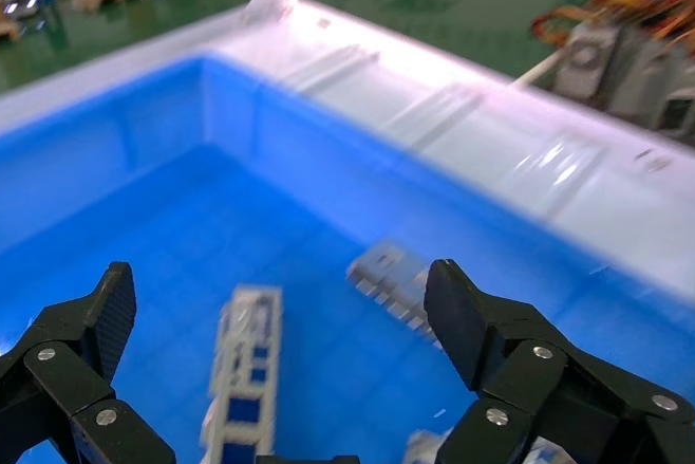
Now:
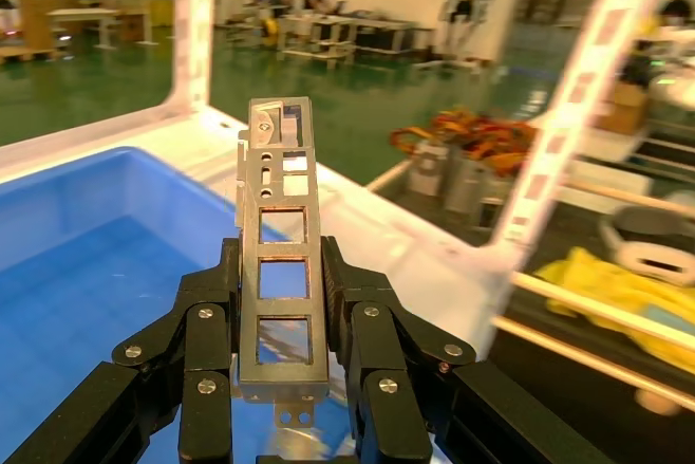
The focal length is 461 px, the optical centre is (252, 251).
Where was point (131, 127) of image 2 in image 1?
[210, 38]
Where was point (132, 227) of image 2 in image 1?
[212, 158]
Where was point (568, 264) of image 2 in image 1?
out of view
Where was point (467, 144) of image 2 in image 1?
[645, 20]
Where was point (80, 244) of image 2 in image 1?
[151, 183]
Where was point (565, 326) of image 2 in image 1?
out of view
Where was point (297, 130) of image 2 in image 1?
moved
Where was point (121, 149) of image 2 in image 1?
[191, 58]
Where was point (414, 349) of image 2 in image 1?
on the gripper
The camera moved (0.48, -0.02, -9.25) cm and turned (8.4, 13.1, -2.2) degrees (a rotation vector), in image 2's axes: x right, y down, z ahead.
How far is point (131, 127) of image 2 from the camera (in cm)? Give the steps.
In image 1: (210, 38)
Lens distortion: small
Corrected for the turn = (210, 38) rotated by (-8.4, -13.1, 2.2) degrees = (112, 105)
Disparity in y = 105 − 127 = -22 px
Pixels from centre = 105 − 251 = -146 px
Depth = (focal length × move down − pixels from centre × move ahead) ÷ disparity = (461 × (-0.02) − (-146) × (-9.25)) ÷ (-22) = (-9.22 − 1350.5) ÷ (-22) = -1359.72 ÷ (-22) = 61.8 cm
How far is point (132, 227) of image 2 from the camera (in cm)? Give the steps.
In image 1: (212, 158)
Lens distortion: small
Corrected for the turn = (212, 158) rotated by (-8.4, -13.1, 2.2) degrees = (106, 221)
Disparity in x = 106 − 132 = -26 px
Pixels from centre = 106 − 252 = -146 px
Depth = (focal length × move right − pixels from centre × move ahead) ÷ disparity = (461 × 0.48 − (-146) × (-9.25)) ÷ (-26) = (221.28 − 1350.5) ÷ (-26) = -1129.22 ÷ (-26) = 43.4 cm
